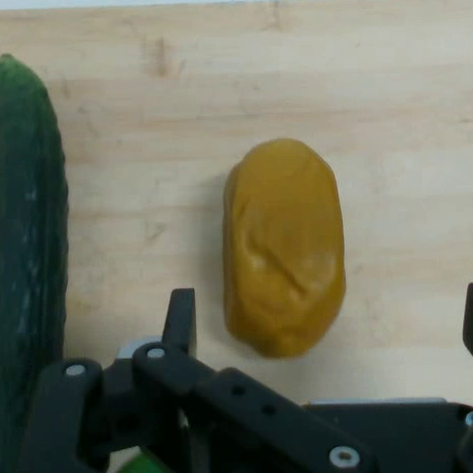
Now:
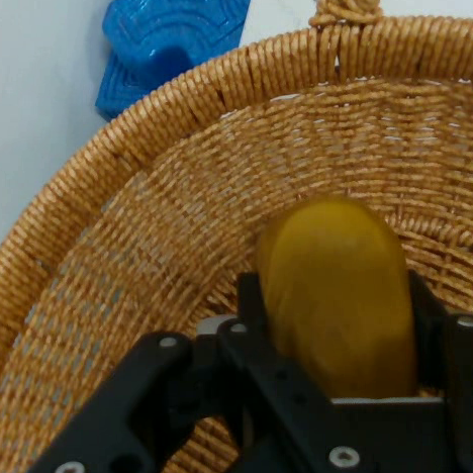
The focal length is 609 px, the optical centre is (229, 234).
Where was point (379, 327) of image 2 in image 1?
out of view
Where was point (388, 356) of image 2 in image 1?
out of view
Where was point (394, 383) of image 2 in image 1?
out of view
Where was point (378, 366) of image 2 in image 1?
out of view
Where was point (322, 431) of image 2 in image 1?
on the gripper
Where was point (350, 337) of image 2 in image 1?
out of view
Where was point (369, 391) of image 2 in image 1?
out of view
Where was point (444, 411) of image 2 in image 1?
on the gripper
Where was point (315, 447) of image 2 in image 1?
on the gripper
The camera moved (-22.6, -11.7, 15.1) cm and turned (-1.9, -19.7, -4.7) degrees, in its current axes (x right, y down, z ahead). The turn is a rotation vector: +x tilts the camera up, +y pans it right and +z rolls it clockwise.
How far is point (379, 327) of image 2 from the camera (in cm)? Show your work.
Same point in image 1: out of view, so can't triangulate
Estimated depth ≈ 15.5 cm
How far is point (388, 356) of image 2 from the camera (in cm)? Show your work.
Same point in image 1: out of view, so can't triangulate
Estimated depth ≈ 15.3 cm
